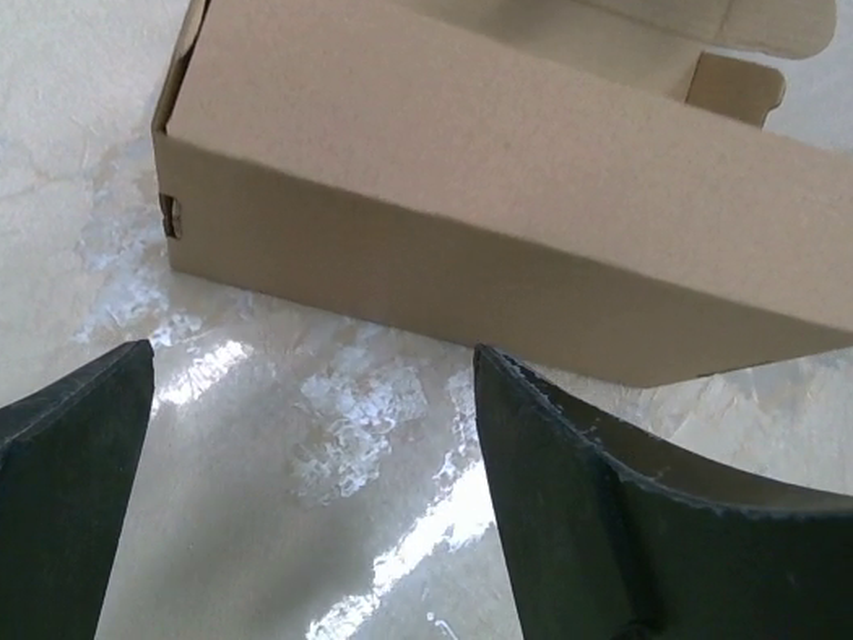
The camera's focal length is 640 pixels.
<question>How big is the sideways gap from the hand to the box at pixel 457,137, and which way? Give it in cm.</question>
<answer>right: 3.3 centimetres</answer>
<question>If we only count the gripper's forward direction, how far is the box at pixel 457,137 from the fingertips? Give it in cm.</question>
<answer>3.4 centimetres</answer>
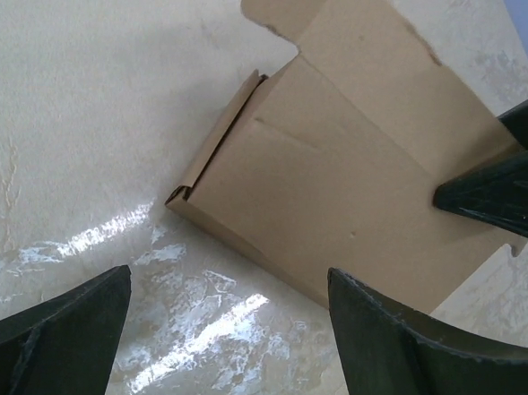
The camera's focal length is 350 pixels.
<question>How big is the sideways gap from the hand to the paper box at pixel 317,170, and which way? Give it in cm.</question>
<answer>right: 4.6 centimetres</answer>
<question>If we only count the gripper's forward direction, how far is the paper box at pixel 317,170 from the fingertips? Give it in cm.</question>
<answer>6.0 centimetres</answer>
